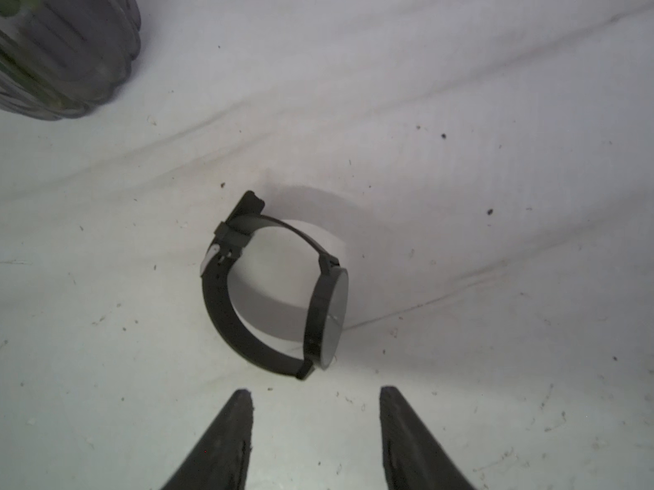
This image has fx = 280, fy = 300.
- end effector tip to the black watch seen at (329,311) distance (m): 0.030
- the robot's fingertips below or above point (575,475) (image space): above
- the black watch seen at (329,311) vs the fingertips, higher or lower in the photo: higher
